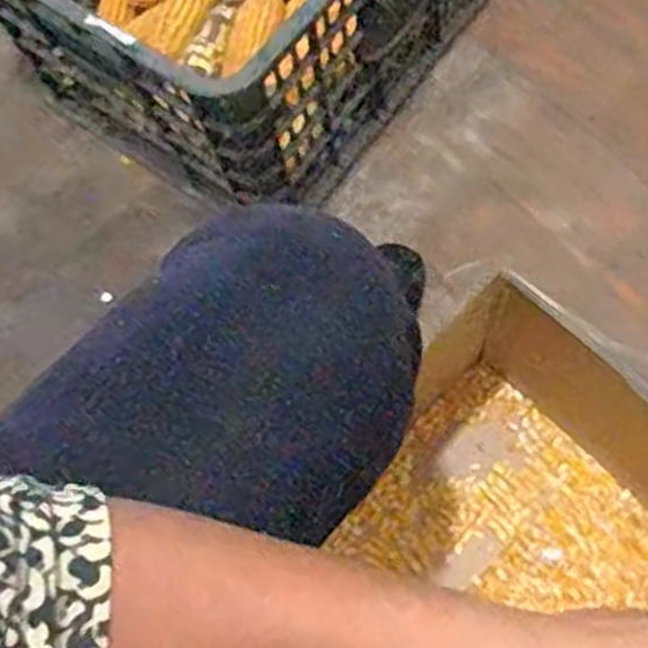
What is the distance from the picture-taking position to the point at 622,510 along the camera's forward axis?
2.544ft

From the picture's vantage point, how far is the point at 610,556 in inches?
29.99

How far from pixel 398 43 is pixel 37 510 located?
2.250 feet

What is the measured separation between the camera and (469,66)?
3.270 ft

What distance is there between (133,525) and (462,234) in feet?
2.132

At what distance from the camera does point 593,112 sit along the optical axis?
3.239ft

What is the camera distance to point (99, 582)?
1.074ft

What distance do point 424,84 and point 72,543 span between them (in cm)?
76.7

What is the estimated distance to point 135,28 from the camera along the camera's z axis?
3.151 ft

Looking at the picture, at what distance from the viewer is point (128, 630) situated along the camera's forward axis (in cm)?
33.7

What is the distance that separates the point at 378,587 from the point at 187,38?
0.730m

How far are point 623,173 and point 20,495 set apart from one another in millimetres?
790

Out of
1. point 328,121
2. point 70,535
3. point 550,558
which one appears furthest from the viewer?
point 328,121

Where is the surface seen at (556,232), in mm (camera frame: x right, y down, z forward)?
(251, -98, 935)

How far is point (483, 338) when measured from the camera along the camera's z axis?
0.827 metres

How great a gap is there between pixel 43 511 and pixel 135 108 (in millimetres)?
600

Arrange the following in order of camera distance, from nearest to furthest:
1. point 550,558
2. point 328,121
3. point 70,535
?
1. point 70,535
2. point 550,558
3. point 328,121

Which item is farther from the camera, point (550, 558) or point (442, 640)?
point (550, 558)

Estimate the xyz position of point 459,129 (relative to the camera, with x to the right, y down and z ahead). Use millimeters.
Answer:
(149, -213, 955)

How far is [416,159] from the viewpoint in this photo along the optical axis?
949 millimetres

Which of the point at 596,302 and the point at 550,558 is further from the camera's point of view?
the point at 596,302

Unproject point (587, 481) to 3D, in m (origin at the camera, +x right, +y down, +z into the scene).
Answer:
(0.235, 0.140, 0.788)
